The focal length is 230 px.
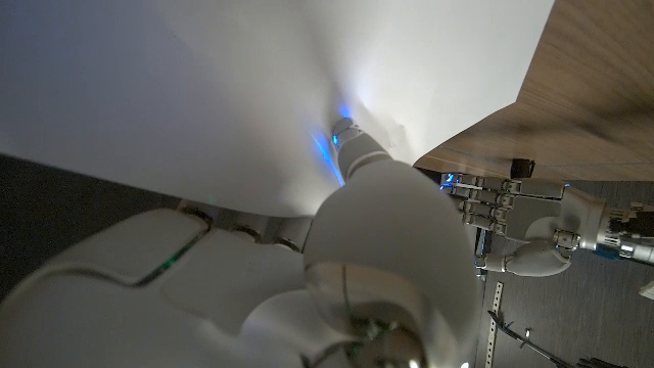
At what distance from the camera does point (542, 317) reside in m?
1.524

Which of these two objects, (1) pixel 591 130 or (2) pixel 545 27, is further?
(1) pixel 591 130

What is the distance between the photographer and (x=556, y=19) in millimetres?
151

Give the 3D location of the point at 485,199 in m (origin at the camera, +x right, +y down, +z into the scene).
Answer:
(0.278, 0.016, 0.385)

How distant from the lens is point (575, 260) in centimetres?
146.3

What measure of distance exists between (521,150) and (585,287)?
1.692 meters

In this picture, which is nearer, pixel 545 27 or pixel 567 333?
pixel 545 27

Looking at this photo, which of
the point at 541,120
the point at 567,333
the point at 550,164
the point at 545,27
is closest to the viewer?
the point at 545,27

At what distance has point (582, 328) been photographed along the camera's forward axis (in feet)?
4.551

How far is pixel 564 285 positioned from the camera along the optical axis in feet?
4.852

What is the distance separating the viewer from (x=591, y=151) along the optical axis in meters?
0.403

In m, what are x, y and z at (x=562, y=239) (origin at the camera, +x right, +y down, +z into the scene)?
(0.325, 0.063, 0.307)

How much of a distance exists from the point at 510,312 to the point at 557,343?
25.5 cm

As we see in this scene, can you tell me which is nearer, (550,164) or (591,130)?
(591,130)

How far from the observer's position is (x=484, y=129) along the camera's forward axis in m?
0.363

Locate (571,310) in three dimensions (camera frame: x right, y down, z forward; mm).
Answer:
(1575, 705, 1433)

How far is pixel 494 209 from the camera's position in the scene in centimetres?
37.4

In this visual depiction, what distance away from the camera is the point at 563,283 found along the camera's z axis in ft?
4.869

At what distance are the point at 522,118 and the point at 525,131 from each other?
0.066m

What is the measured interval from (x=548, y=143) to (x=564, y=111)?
156mm

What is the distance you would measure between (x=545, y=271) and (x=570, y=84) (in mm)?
227

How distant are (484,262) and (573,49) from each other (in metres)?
0.276

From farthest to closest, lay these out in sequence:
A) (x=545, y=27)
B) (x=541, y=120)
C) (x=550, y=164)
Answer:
(x=550, y=164) > (x=541, y=120) > (x=545, y=27)
